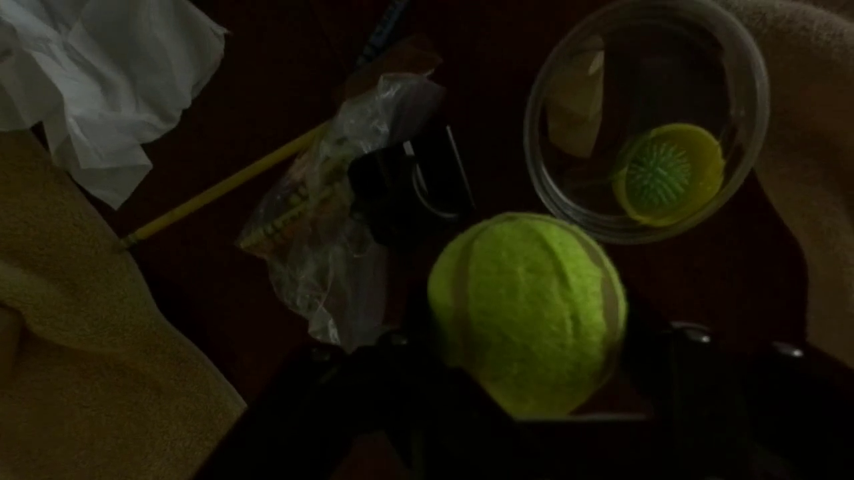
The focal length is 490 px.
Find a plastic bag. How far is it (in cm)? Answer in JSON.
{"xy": [318, 249], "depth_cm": 26.2}
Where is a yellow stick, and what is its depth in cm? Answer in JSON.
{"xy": [301, 142], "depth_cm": 29.3}
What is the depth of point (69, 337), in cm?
30.6
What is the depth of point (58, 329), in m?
0.306
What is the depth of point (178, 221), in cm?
30.8
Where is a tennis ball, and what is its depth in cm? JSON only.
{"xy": [526, 299], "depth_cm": 13.2}
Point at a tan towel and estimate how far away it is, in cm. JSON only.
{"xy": [120, 404], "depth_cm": 34.1}
